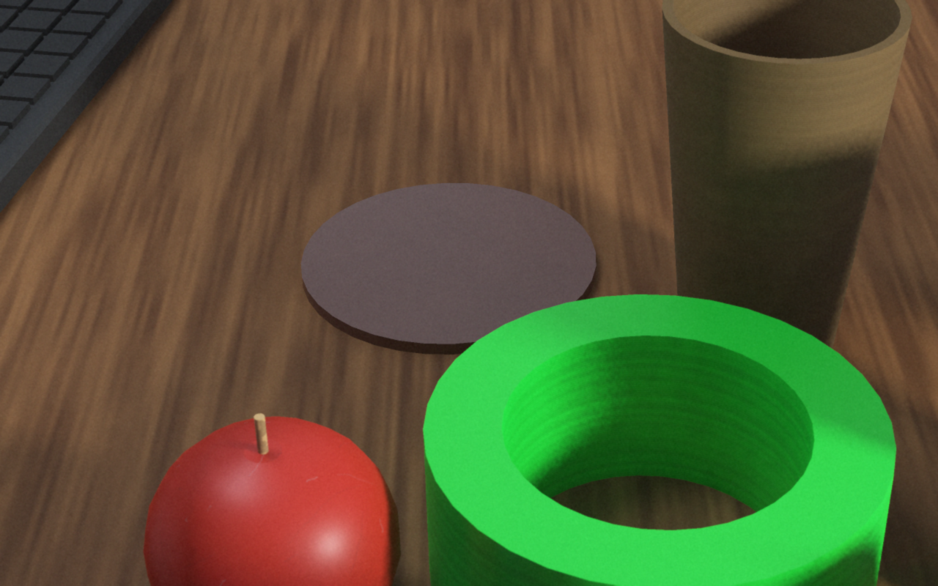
- Looking at this photo, is the coaster at (444,265) farther from the camera than the cup at (777,146)? (yes/no)
= Yes.
- what depth is point (141,173) at
[inches] Leave out the unit.
= 24.5
- What's the range from the camera to point (842,490), in inches? Leave out the unit.
= 15.7
- please estimate depth for point (703,376)
[inches] Leave out the unit.
= 17.9
- The coaster at (444,265) and the cup at (777,146): distance, in inches? Leave out the unit.
= 5.5
